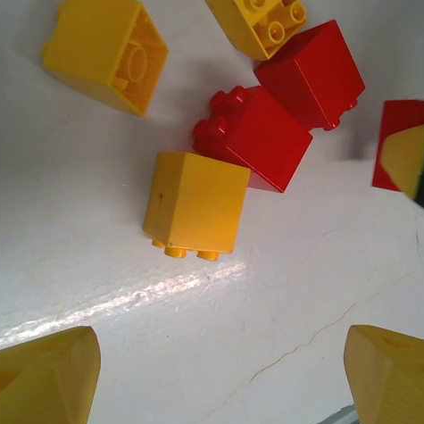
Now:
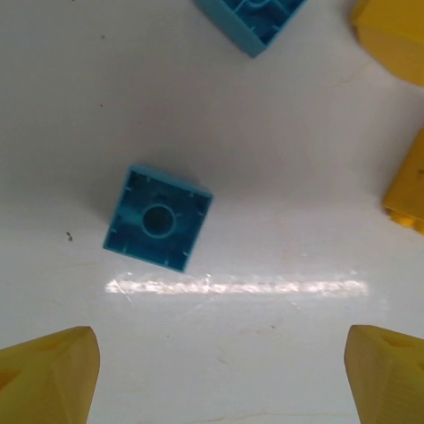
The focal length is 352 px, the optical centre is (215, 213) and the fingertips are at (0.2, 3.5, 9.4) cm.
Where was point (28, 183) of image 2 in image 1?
out of view
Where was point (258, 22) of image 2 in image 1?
out of view
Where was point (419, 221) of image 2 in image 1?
[165, 246]
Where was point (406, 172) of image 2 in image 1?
[153, 197]
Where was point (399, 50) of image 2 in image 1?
[94, 88]
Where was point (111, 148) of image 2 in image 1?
out of view
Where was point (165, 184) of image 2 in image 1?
out of view
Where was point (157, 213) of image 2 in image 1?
out of view
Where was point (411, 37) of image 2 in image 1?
[90, 78]
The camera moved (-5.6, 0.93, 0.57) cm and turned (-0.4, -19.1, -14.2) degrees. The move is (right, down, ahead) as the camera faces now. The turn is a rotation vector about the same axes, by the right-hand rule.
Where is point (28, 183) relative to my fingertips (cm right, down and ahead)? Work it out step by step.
Match in image 1: out of view, so can't triangulate
Depth ≈ 13.8 cm
Right of the camera = (x - centre x) * depth / focal length = (28 - 215) * 13.8 / 352 = -7.3 cm
Down from the camera = (y - centre y) * depth / focal length = (183 - 213) * 13.8 / 352 = -1.2 cm
From the fingertips = (right, down, depth) - fingertips = (-7.3, -1.2, 13.8) - (0.2, 3.5, 9.4) = (-7.5, -4.7, 4.4) cm
Is that point where the fingertips would close? no
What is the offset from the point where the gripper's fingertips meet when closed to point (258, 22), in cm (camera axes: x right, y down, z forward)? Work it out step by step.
Match in image 1: out of view, so can't triangulate
Depth ≈ 12.3 cm
Right of the camera = (x - centre x) * depth / focal length = (258 - 215) * 12.3 / 352 = 1.5 cm
Down from the camera = (y - centre y) * depth / focal length = (22 - 213) * 12.3 / 352 = -6.7 cm
From the fingertips = (right, down, depth) - fingertips = (1.5, -6.7, 12.3) - (0.2, 3.5, 9.4) = (1.3, -10.2, 2.9) cm
Is that point where the fingertips would close? no
